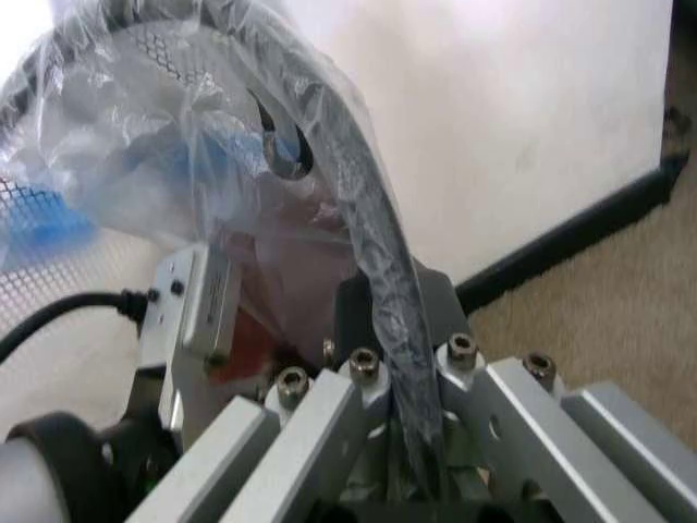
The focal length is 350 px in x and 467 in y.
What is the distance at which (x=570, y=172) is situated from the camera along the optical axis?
1.484ft

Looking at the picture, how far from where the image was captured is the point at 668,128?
1.462 ft

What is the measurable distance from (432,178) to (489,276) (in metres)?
0.157

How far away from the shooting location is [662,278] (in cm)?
44.0

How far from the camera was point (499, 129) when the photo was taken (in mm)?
416

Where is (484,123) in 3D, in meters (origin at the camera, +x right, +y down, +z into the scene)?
(0.162, -0.123, 0.410)

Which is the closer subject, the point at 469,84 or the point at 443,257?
the point at 469,84

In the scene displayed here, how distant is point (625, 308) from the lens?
44.2 centimetres

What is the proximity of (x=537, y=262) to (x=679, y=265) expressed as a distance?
0.158 m

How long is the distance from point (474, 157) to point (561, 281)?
20.5cm

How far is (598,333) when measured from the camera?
443 mm

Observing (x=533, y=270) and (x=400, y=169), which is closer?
(x=400, y=169)

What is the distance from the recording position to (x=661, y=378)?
0.384 m

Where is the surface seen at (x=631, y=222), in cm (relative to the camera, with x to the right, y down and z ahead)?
(40.5, -4.5, 49.4)

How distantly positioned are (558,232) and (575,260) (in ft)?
0.161

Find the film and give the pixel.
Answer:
(163, 142)

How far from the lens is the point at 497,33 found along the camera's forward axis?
1.208 ft
